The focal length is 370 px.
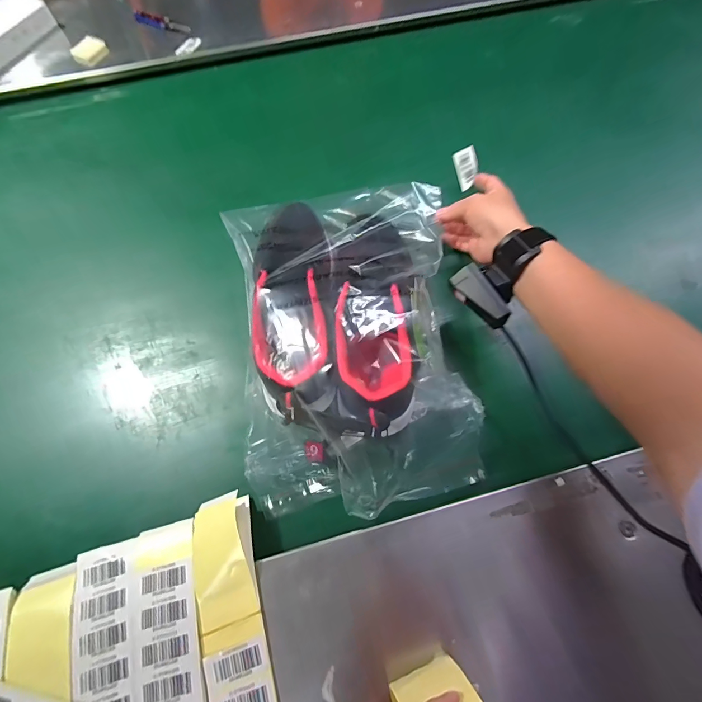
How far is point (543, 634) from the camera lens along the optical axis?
16.59 inches

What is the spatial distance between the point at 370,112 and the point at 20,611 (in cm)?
86.3

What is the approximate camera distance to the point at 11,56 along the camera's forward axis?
61.4 cm

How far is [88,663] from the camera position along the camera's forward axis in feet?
1.012

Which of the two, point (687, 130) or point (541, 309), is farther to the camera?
point (687, 130)

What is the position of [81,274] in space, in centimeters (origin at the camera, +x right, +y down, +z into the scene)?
(-39.4, -11.2, 54.3)

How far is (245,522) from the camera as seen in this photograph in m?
0.357

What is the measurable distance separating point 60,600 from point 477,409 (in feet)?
1.393

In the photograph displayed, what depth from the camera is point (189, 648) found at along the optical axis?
0.309 metres

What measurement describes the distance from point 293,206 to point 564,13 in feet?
2.288

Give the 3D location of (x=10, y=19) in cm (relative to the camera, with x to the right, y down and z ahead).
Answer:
(-55.7, -54.3, 60.8)

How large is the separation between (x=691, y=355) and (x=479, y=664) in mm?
430

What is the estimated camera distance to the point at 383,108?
0.720m

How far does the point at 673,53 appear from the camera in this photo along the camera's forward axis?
28.33 inches

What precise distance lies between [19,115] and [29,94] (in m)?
0.051

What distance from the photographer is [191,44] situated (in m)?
0.630

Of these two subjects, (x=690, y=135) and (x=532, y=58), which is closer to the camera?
(x=690, y=135)

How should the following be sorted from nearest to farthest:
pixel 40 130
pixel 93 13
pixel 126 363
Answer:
1. pixel 126 363
2. pixel 40 130
3. pixel 93 13

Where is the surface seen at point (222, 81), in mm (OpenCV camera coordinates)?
(-217, -454, 624)

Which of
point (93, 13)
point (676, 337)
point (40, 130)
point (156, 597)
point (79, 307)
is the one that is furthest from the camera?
point (93, 13)

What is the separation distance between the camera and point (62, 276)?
534mm

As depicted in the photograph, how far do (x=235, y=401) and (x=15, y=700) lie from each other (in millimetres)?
291

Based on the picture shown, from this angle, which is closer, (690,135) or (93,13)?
(690,135)
